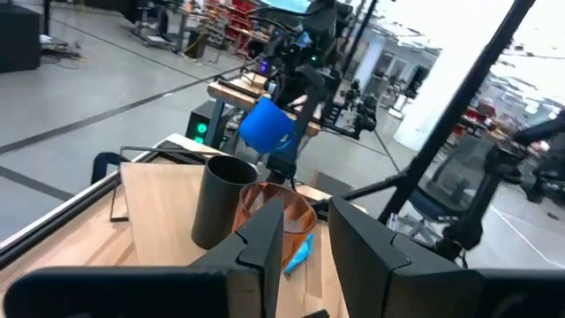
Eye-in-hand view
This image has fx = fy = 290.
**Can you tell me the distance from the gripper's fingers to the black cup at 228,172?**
Roughly 34.2 cm.

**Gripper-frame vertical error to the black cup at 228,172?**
Down: 11.0 cm.

